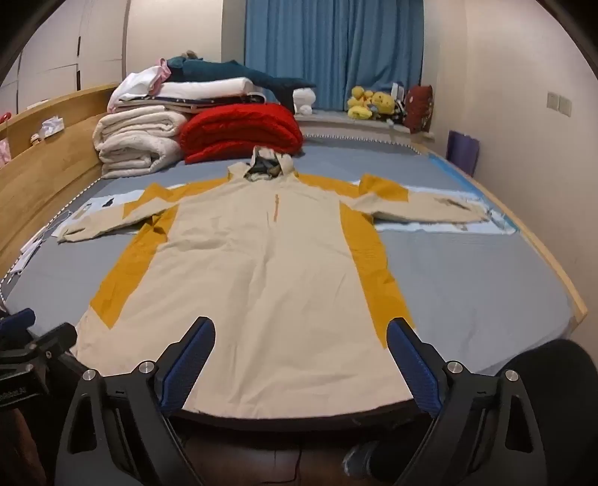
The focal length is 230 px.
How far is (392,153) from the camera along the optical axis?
1.160 m

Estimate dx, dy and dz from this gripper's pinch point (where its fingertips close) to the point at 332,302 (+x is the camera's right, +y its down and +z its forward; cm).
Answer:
(4.9, 4.0, 23.1)

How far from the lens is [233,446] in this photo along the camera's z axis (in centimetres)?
42.7

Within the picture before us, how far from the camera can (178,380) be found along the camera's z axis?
2.68 inches

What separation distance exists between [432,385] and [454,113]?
1.799 metres

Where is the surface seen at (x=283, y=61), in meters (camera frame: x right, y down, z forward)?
(-0.153, -1.672, 1.490)

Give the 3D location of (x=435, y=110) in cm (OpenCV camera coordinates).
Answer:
(91.0, -97.2, 113.7)

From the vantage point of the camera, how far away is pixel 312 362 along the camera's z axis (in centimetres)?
28.0

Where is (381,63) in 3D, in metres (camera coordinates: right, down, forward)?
(0.732, -1.731, 1.465)

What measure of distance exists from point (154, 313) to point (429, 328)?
1.532 feet

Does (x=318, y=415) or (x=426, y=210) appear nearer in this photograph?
(x=318, y=415)

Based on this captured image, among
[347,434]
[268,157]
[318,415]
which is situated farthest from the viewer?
[268,157]

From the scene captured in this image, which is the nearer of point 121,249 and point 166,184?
point 121,249

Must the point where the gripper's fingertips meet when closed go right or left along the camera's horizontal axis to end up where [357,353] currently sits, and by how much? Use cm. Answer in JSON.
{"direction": "right", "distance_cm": 7.6}

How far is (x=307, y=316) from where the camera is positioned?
33.9 cm

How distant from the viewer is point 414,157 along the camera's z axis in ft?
3.709

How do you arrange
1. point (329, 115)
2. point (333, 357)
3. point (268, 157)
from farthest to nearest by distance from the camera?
1. point (329, 115)
2. point (268, 157)
3. point (333, 357)

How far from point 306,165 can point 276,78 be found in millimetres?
544

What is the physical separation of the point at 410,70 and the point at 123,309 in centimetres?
246.1

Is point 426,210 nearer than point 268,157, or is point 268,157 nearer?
point 426,210

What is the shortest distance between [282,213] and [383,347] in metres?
0.404

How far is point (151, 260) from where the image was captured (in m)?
0.428

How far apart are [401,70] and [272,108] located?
1.558 m

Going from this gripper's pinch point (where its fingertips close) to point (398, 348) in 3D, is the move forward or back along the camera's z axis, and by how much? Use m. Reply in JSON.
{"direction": "back", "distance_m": 0.035}

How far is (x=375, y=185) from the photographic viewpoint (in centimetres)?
67.5

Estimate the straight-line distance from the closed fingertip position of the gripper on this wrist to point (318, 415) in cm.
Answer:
17.7

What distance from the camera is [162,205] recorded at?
22.39 inches
